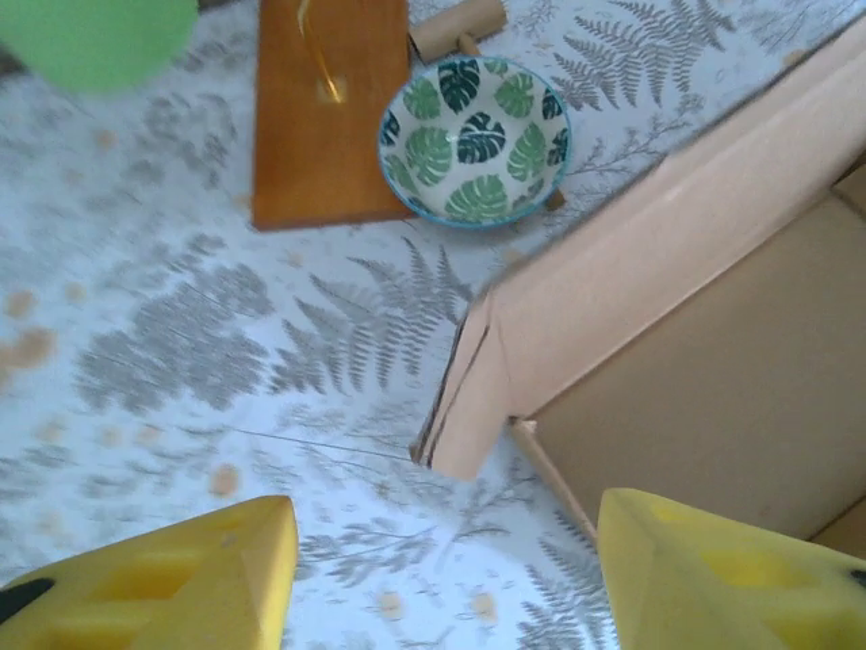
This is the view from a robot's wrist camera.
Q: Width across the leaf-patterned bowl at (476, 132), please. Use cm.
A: The leaf-patterned bowl at (476, 132): about 12.2 cm.
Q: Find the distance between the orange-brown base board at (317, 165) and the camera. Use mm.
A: Somewhere near 385 mm.
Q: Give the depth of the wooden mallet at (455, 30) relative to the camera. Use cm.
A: Estimated at 39.5 cm.
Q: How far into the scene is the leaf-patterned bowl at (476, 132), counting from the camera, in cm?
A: 38.2 cm or so.
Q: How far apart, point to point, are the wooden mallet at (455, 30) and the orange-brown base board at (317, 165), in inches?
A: roughly 5.8 in
